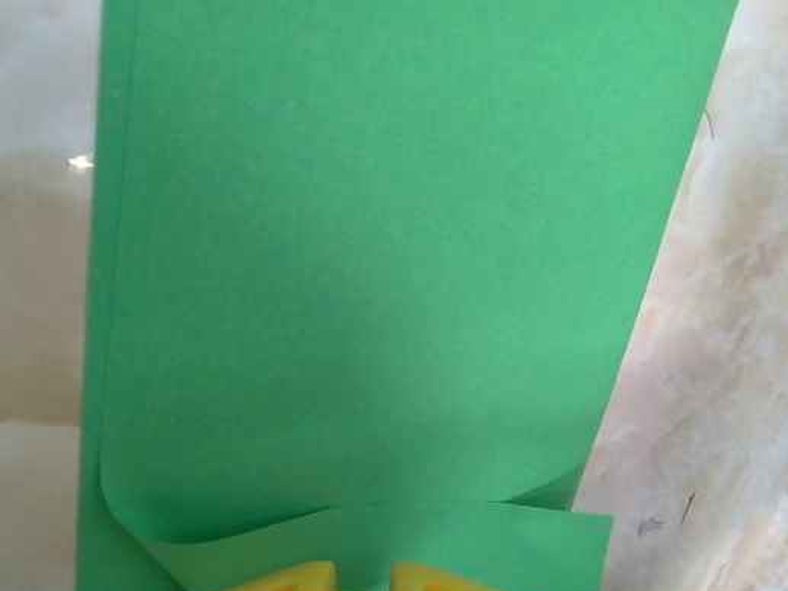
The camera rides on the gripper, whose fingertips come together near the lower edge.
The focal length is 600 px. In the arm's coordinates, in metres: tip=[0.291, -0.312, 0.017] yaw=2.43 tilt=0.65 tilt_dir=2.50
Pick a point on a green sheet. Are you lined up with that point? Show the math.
Green sheet: at (381, 214)
Where the gripper would land if lowered vertically: (352, 581)
Gap right in the image ≈ 0.004 m
Gap up in the image ≈ 0.056 m
Image right, in the arm's axes = (cos(yaw), sin(yaw)) = (cos(2.43), sin(2.43)) = (-0.757, 0.653)
Image up, in the arm's axes = (-sin(yaw), cos(yaw)) = (-0.653, -0.757)
Move = gap right · image right + gap up · image up = 0.004 · (-0.757, 0.653) + 0.056 · (-0.653, -0.757) = (-0.040, -0.040) m
Goal = tip + move = (0.291, -0.312) + (-0.040, -0.040) = (0.251, -0.352) m
Length of the move = √((-0.040)² + (-0.040)²) = 0.057 m
Lined up (within 0.02 m)? 0.057 ≥ 0.02, so no
